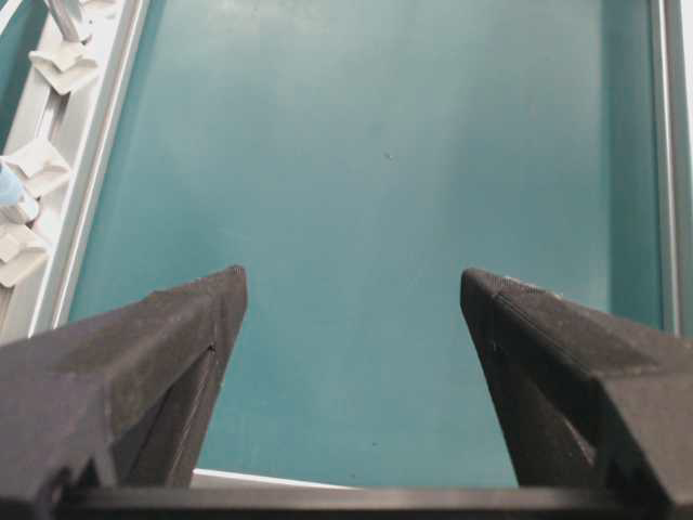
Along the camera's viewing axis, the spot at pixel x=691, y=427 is 3 inches out.
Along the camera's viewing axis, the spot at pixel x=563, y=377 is 4 inches out.
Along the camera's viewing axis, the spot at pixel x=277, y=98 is 12 inches out.
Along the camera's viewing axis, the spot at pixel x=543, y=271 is 11 inches out.
